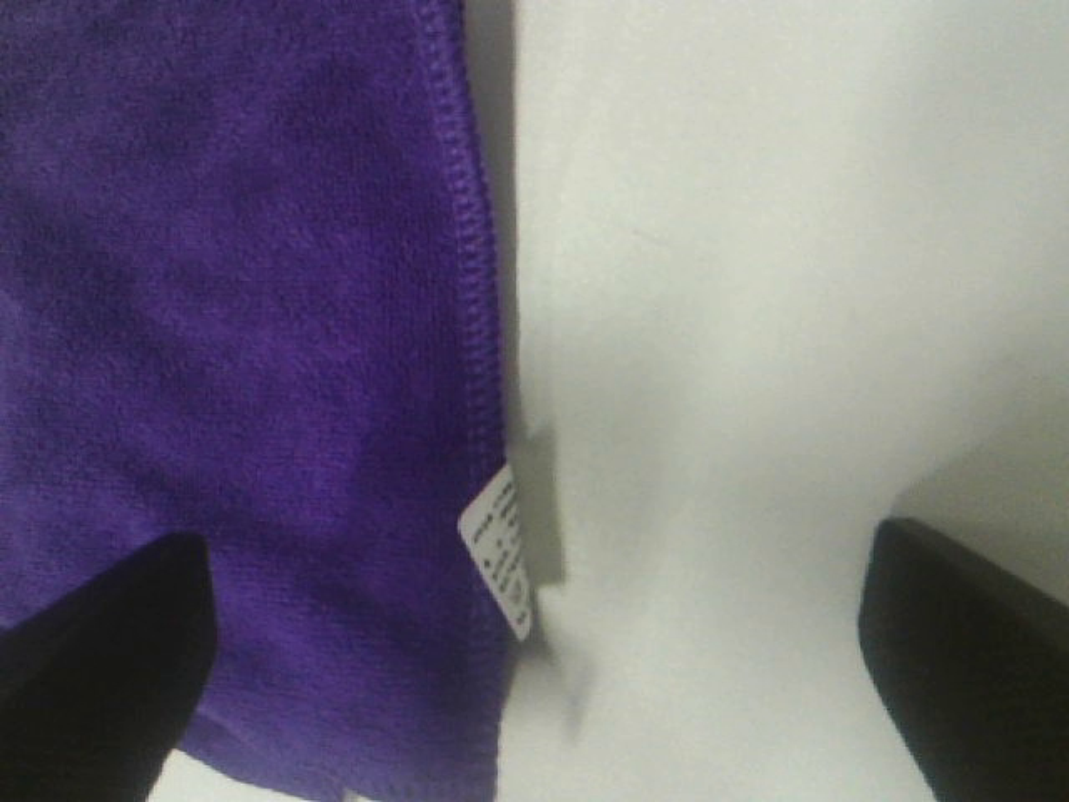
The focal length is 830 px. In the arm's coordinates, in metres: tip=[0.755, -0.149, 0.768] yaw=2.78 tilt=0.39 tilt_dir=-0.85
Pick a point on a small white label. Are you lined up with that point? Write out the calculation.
Small white label: pixel (505, 567)
Going straight down, the gripper lands at: (557, 561)
Gap right in the picture ≈ -0.006 m
Gap up in the picture ≈ 0.001 m
Picture right, in the arm's axes = (cos(yaw), sin(yaw)) = (cos(2.78), sin(2.78)) = (-0.935, 0.354)
Picture up, in the arm's axes = (-sin(yaw), cos(yaw)) = (-0.354, -0.935)
Move = gap right * picture right + gap up * picture up = -0.006 * (-0.935, 0.354) + 0.001 * (-0.354, -0.935) = (0.005, -0.003) m
New position = tip + move = (0.755, -0.149) + (0.005, -0.003) = (0.760, -0.152) m
Distance to move = sqrt(0.005^2 + (-0.003)^2) = 0.006 m
Lined up (within 0.02 m)? 0.006 < 0.02, so yes
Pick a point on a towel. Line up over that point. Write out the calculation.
Towel: pixel (234, 383)
Going straight down, the gripper lands at: (557, 561)
Gap right in the picture ≈ -0.055 m
Gap up in the picture ≈ 0.024 m
Picture right, in the arm's axes = (cos(yaw), sin(yaw)) = (cos(2.78), sin(2.78)) = (-0.935, 0.354)
Picture up, in the arm's axes = (-sin(yaw), cos(yaw)) = (-0.354, -0.935)
Move = gap right * picture right + gap up * picture up = -0.055 * (-0.935, 0.354) + 0.024 * (-0.354, -0.935) = (0.043, -0.042) m
New position = tip + move = (0.755, -0.149) + (0.043, -0.042) = (0.798, -0.191) m
Distance to move = sqrt(0.043^2 + (-0.042)^2) = 0.060 m
Lined up already (within 0.02 m)? 0.060 >= 0.02, so no
